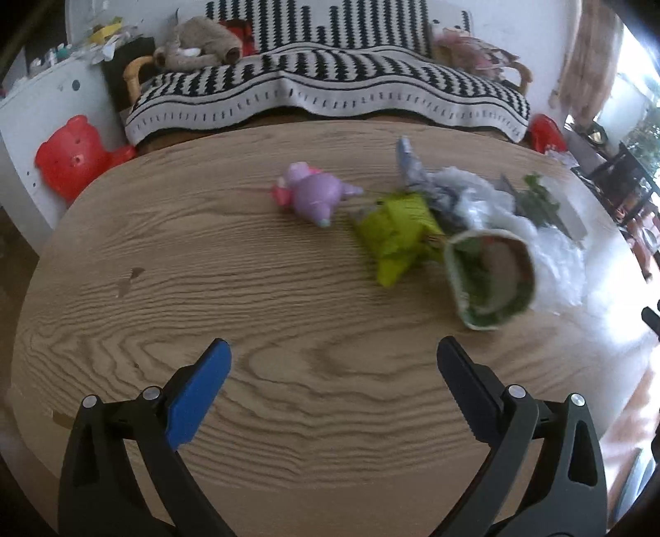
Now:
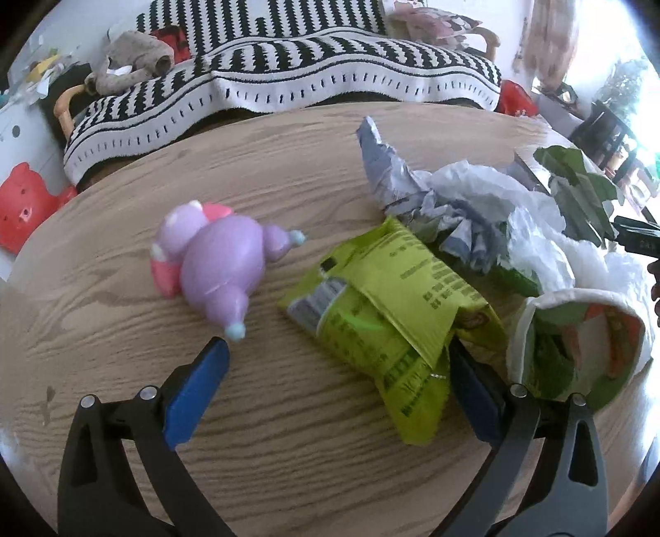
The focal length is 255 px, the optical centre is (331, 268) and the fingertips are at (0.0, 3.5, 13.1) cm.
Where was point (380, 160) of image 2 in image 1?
[405, 161]
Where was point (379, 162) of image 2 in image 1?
[405, 163]
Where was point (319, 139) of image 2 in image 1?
[369, 144]
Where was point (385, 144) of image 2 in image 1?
[410, 153]
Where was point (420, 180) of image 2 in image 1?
[428, 176]
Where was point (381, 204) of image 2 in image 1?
[404, 186]
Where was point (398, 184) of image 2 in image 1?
[414, 175]
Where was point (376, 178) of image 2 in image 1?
[403, 171]
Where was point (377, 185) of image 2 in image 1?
[403, 175]
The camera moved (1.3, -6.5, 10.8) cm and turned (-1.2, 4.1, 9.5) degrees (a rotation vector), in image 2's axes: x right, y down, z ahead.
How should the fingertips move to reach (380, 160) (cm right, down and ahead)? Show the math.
Same point in image 1: (405, 161)
Lens distortion: too large to triangulate
Depth by eye ≈ 14.7 cm
Right of the camera ≈ 3.0 cm
Down from the camera ≈ -6.8 cm
Offset = (right, down, depth) - fingertips = (3.0, -6.8, 14.7) - (0.0, 3.5, 13.1) = (3.0, -10.3, 1.6) cm
Between the fingers? no
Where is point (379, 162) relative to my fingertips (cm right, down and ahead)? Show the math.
Same point in image 1: (405, 163)
Lens distortion: too large to triangulate
Depth by eye ≈ 14.8 cm
Right of the camera ≈ 3.0 cm
Down from the camera ≈ -6.6 cm
Offset = (right, down, depth) - fingertips = (3.0, -6.6, 14.8) - (0.0, 3.5, 13.1) = (3.0, -10.1, 1.7) cm
Between the fingers? no
